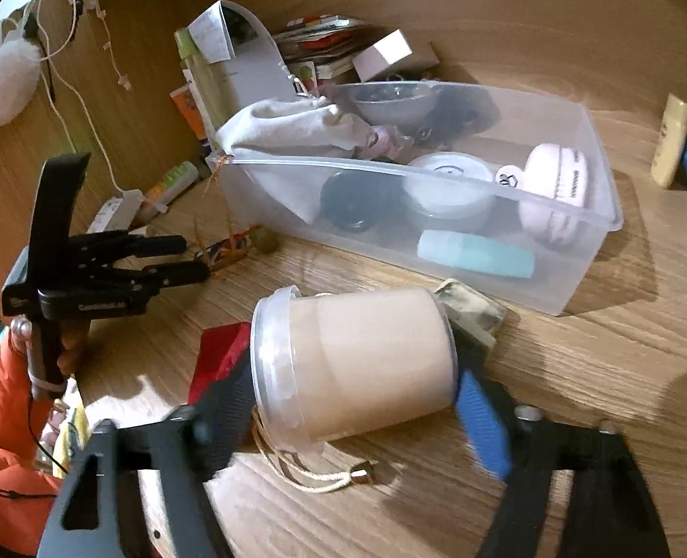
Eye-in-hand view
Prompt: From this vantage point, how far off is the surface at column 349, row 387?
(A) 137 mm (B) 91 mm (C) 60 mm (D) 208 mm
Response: B

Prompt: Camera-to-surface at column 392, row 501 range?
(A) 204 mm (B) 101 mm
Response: B

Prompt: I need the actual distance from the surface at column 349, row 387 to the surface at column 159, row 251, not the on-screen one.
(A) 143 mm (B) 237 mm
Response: B

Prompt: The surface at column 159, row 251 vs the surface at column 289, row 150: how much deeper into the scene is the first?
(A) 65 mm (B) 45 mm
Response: A

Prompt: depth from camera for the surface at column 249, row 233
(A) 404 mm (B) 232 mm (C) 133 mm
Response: B

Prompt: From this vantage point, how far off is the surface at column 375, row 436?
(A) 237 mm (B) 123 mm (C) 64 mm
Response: B

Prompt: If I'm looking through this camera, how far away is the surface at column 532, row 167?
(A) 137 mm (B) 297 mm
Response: A

